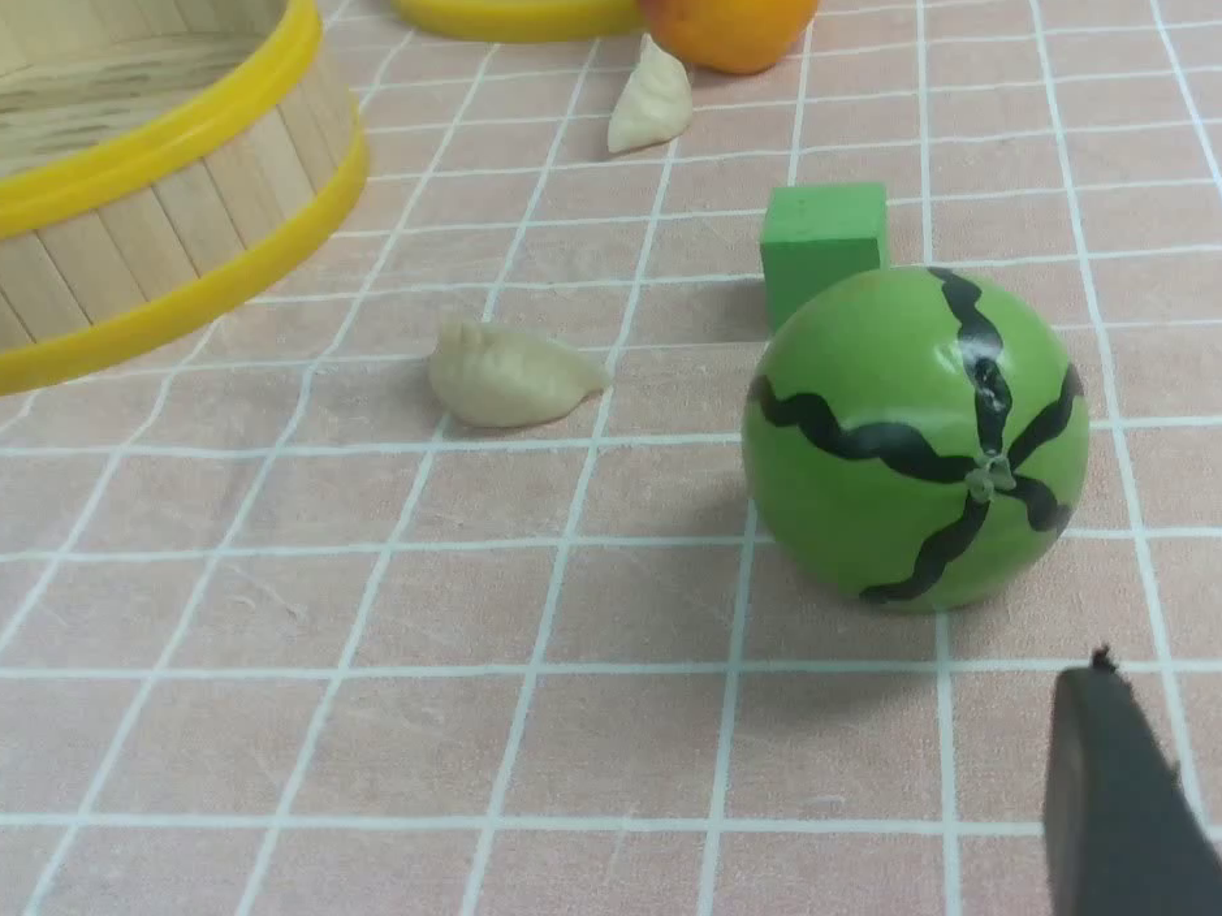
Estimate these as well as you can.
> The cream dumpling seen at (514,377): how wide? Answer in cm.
2.9 centimeters
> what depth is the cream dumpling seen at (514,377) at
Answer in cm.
34.2 centimeters
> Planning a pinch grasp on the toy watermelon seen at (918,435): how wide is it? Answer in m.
0.073 meters
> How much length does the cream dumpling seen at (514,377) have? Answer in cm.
4.9 centimeters
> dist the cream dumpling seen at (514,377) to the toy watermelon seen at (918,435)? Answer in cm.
15.3 centimeters
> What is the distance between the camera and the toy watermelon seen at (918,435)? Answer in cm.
23.0 centimeters
